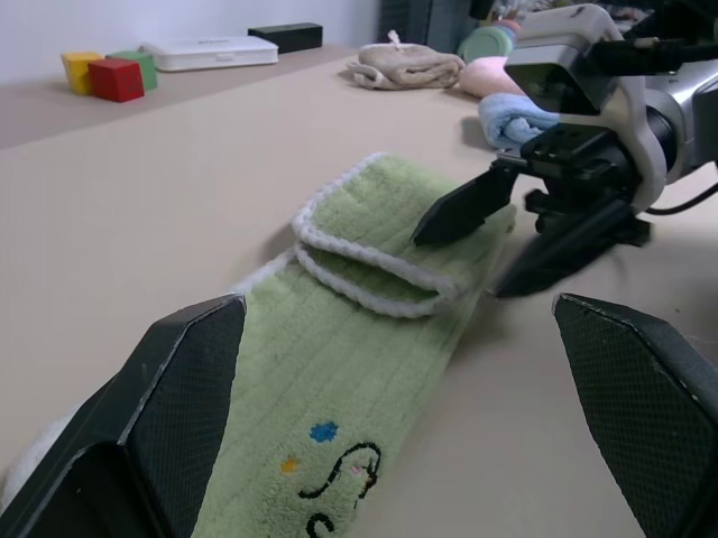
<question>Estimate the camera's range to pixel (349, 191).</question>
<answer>~29.9 cm</answer>
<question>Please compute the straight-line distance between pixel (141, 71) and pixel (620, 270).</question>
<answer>~55.5 cm</answer>
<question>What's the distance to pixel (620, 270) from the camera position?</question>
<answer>~29.7 cm</answer>
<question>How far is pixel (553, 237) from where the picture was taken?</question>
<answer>~19.3 cm</answer>
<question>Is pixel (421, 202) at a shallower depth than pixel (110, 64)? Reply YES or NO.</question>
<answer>YES</answer>
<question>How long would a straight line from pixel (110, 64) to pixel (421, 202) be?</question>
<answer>~41.7 cm</answer>
